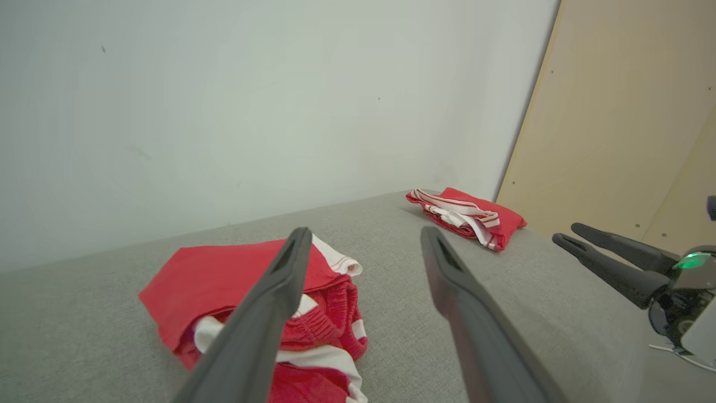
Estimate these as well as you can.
Query: what is the distance from camera to the point at (140,207) minus the distance to the point at (193,237)
Give it in millimeters. A rough figure will do. Answer in JSON.
Result: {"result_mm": 110}
Query: Under 2300 millimetres from the camera, the point at (616,225)? Answer in JSON.
Result: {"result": true}
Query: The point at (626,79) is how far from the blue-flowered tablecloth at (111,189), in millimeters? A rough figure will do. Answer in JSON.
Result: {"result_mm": null}
Query: Locate a plain wooden board and estimate the distance from the camera (millimeters). Answer in JSON.
Result: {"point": [627, 112], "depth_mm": 937}
